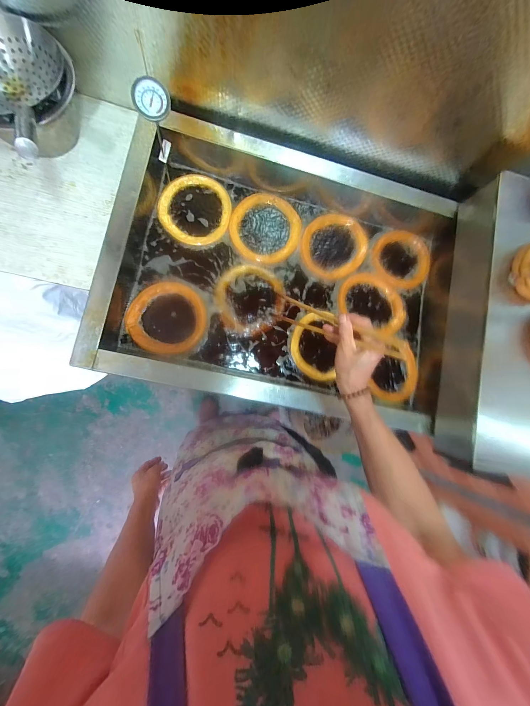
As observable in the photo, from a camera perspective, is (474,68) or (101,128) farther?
(101,128)

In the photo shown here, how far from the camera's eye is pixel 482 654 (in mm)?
176

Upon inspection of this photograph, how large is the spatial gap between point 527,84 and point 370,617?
0.79 meters

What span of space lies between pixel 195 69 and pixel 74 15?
9.14 inches

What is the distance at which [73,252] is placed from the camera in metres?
0.57

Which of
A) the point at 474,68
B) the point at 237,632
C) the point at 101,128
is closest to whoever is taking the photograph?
the point at 237,632

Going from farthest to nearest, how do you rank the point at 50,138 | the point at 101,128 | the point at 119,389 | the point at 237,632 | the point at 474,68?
the point at 119,389
the point at 101,128
the point at 50,138
the point at 474,68
the point at 237,632

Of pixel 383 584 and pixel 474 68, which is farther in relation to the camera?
pixel 474 68

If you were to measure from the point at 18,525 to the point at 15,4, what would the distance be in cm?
169.4

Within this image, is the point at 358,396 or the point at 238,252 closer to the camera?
the point at 358,396

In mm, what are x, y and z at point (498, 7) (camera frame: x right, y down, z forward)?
(324, -480, 369)

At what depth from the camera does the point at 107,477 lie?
1.19 m

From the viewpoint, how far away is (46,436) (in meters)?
1.18

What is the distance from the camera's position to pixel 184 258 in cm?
63.7

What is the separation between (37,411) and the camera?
3.823 feet

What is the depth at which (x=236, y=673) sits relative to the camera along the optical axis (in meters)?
0.16

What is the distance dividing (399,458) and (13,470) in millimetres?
1585

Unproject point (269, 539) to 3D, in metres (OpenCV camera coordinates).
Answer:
(0.004, 0.161, 0.229)

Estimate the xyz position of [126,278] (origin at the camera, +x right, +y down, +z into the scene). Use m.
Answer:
(-0.320, -0.173, 0.613)

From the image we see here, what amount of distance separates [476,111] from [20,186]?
3.068 ft

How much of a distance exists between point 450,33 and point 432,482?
143.9 cm

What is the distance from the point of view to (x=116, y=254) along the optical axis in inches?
21.24

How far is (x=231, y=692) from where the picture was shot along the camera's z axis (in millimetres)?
150
